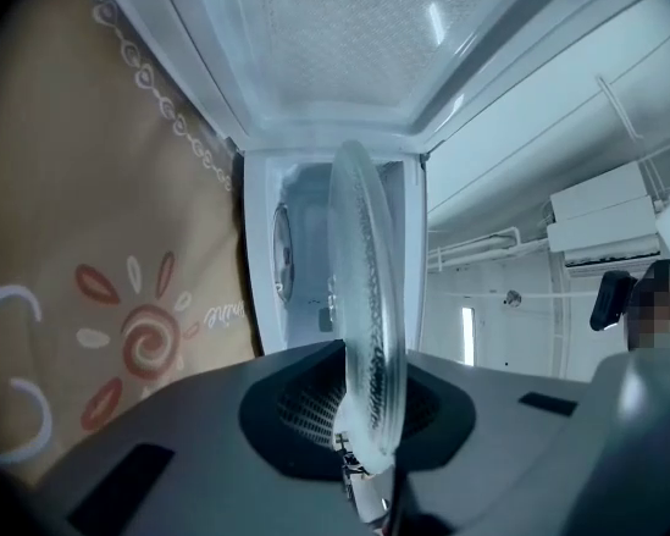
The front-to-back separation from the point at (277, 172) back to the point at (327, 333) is 8.0 cm.
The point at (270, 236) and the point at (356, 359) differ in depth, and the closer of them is the point at (356, 359).
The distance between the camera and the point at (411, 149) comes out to 18.1 cm.
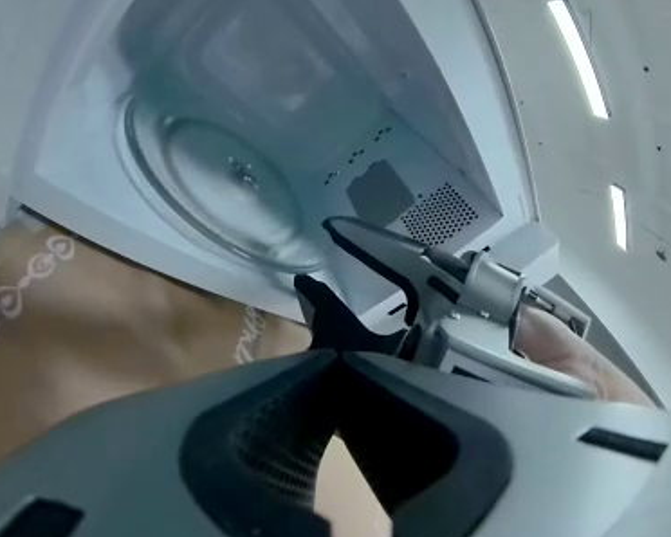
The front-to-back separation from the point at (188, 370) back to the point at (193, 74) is 10.1 cm.
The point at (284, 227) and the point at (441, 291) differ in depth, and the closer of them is the point at (441, 291).
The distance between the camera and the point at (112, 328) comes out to 13.6 cm.
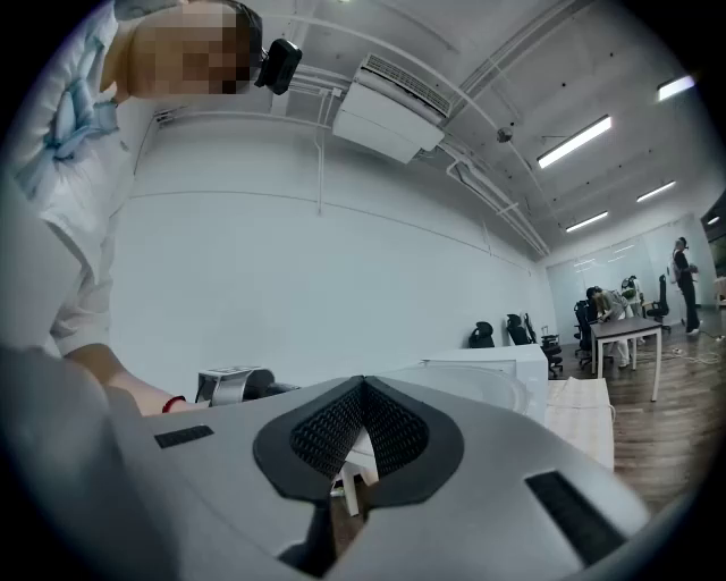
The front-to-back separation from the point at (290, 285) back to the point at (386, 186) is 64.7 cm.
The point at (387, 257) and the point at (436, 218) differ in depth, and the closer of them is the point at (387, 257).
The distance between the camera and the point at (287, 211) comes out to 111.5 cm.
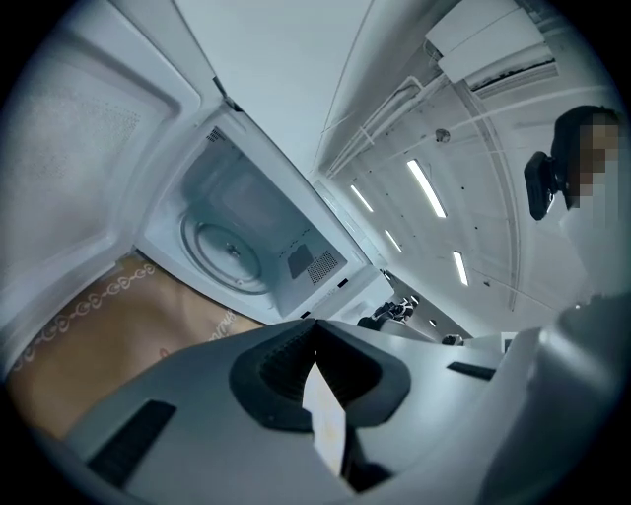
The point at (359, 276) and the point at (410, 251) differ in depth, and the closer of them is the point at (359, 276).
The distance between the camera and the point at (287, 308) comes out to 28.6 cm.
